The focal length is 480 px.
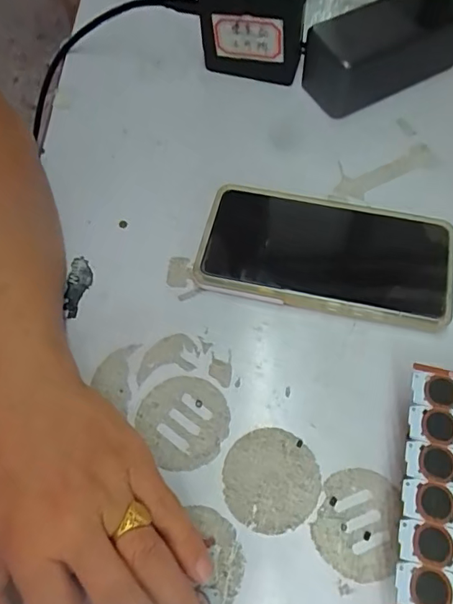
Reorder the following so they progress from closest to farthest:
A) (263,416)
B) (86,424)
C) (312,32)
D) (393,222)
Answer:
1. (86,424)
2. (263,416)
3. (393,222)
4. (312,32)

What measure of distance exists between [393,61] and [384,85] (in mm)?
20

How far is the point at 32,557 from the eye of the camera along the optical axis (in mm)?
219

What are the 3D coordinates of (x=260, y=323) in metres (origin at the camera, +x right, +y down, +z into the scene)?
(0.022, 0.014, 0.310)

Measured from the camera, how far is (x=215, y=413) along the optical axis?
0.938ft

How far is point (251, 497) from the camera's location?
0.264 m

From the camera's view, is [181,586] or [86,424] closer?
[181,586]

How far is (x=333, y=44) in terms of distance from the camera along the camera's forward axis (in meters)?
0.351

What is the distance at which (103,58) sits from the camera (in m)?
0.429

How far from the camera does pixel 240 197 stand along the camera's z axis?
34.3 cm

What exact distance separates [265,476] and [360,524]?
5.6cm

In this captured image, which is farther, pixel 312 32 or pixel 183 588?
pixel 312 32

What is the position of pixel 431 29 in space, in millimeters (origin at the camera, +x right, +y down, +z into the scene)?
(156, -207, 361)

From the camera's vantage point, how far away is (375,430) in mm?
276

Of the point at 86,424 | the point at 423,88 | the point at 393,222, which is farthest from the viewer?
the point at 423,88

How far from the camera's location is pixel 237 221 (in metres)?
0.338

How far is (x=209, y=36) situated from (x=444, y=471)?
0.355 meters

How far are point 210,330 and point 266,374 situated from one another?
0.046 meters

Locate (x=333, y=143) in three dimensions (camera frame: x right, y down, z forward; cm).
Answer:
(8.5, -12.6, 38.0)

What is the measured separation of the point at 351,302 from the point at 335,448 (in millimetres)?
90

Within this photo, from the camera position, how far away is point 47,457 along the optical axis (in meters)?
0.234

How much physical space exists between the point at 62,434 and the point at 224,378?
97mm
